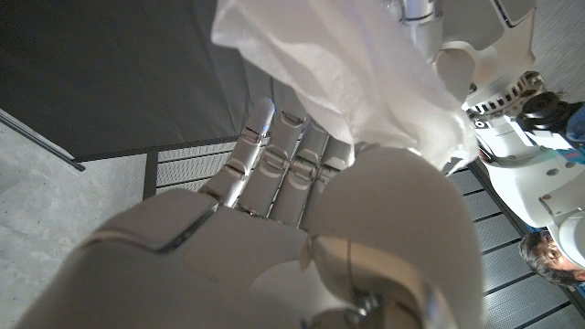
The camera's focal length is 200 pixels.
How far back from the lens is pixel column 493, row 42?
Roughly 16.6 centimetres
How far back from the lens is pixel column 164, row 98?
Roughly 62.2 centimetres
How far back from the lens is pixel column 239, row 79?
Roughly 61.8 centimetres
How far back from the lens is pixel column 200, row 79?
Roughly 59.4 centimetres
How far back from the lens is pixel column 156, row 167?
Roughly 152.6 centimetres
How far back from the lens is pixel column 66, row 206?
Roughly 83.6 centimetres
